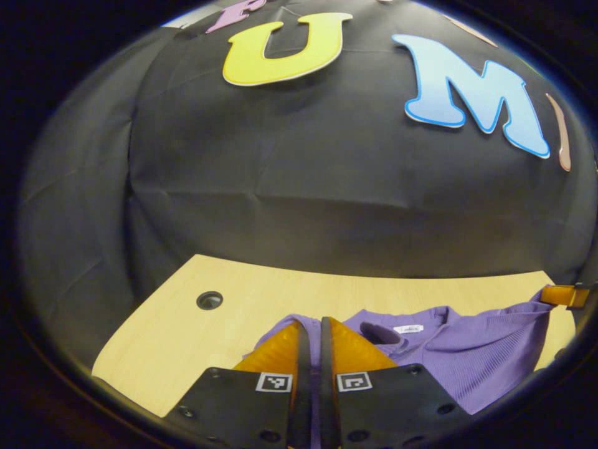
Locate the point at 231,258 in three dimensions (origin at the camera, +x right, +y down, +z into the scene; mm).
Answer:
(-189, 105, 524)

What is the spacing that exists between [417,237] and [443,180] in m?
0.145

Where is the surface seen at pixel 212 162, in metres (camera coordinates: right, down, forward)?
(-0.205, -0.166, 0.419)

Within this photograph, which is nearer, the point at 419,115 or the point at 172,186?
the point at 419,115

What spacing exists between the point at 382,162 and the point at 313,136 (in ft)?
0.448

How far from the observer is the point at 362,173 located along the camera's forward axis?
1.117ft

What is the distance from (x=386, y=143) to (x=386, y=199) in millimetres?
120

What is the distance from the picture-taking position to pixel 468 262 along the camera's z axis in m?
0.346

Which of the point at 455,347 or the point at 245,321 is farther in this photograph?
the point at 245,321

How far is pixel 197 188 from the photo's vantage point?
0.462 metres

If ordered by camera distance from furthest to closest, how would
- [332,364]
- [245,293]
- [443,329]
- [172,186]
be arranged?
[172,186] → [245,293] → [443,329] → [332,364]

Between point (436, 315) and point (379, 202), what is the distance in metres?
0.268

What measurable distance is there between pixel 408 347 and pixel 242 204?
45.2 centimetres

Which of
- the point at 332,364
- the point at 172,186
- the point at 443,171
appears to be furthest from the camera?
the point at 172,186

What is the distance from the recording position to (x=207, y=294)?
358 mm

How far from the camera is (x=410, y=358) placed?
0.604ft

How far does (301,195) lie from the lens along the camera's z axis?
1.287 feet

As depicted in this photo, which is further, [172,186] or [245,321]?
[172,186]

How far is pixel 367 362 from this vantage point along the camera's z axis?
0.073 metres

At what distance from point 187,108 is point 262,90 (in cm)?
22.3

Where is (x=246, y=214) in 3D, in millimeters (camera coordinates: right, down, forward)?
(-120, -27, 448)

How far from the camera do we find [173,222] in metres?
0.546

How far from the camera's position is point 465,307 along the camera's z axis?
0.275m
